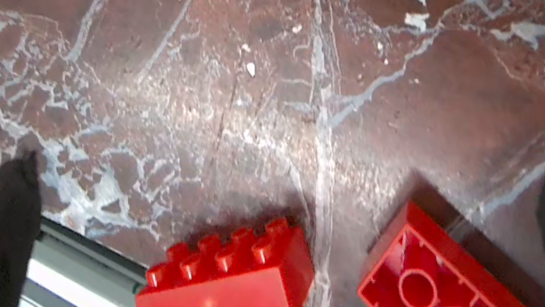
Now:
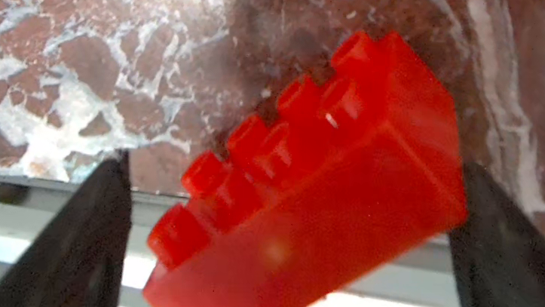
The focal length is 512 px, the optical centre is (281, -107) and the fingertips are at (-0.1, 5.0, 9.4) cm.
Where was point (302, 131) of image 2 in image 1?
[240, 254]
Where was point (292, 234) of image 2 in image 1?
[217, 300]
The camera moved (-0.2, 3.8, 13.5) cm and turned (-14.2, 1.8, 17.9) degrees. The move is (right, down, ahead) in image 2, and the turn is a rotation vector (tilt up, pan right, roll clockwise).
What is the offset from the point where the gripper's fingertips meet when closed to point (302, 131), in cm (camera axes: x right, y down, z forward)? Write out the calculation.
Same point in image 1: (240, 254)
Lens distortion: small, but non-square pixels can throw off triangulation
Estimated depth ~ 9.1 cm
Right of the camera ~ 0.4 cm
Down from the camera ~ 4.0 cm
Offset = (right, down, depth) - fingertips = (0.4, 4.0, 9.1) - (-0.1, 5.0, 9.4) = (0.5, -1.0, -0.3) cm
If I closed now, would that point be between the fingertips? maybe
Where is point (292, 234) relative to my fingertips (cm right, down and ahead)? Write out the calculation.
Same point in image 1: (217, 300)
Lens distortion: small, but non-square pixels can throw off triangulation
Estimated depth ~ 8.7 cm
Right of the camera ~ 0.2 cm
Down from the camera ~ 5.4 cm
Offset = (right, down, depth) - fingertips = (0.2, 5.4, 8.7) - (-0.1, 5.0, 9.4) = (0.3, 0.4, -0.7) cm
If I closed now, would that point be between the fingertips? yes
